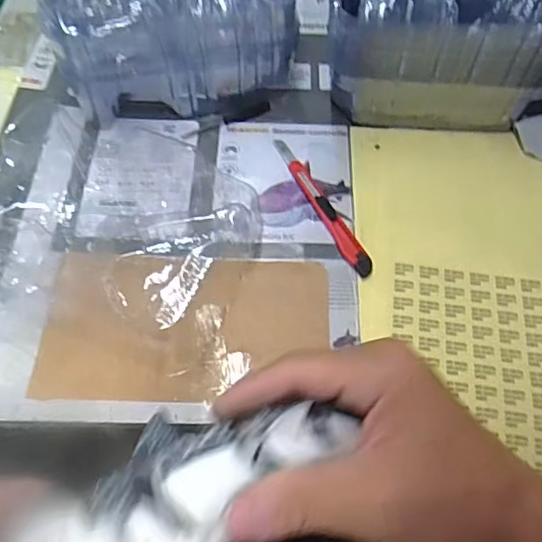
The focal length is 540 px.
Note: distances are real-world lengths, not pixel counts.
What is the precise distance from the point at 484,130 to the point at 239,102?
23.4 cm

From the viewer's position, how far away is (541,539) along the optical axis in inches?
9.17

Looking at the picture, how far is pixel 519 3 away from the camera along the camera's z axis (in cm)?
42.9

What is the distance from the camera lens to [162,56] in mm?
447

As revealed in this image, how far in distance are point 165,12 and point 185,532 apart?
1.267 feet

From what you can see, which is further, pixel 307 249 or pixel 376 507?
pixel 307 249

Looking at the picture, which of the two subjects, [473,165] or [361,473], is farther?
[473,165]

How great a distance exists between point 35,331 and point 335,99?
1.074 ft

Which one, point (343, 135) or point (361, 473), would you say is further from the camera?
point (343, 135)

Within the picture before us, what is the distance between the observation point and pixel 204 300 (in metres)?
0.41

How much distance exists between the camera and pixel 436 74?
0.43 metres

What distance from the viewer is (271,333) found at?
409mm

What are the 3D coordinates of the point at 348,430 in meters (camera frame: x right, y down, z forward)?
(0.035, 0.070, 0.244)

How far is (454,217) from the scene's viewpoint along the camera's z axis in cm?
44.8

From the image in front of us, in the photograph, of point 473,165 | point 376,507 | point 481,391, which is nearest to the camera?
point 376,507

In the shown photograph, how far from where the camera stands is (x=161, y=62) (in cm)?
44.8

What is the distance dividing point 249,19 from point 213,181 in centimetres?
13.8

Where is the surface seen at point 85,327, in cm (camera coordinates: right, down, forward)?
(-13.5, 4.0, 40.5)

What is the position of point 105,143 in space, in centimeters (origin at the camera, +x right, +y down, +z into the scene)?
(-14.8, -11.5, 48.3)

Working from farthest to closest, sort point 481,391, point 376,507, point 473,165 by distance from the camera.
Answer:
point 473,165, point 481,391, point 376,507

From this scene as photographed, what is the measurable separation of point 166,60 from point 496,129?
1.009 feet

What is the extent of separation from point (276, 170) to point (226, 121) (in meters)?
0.07

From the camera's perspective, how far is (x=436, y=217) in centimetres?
44.9
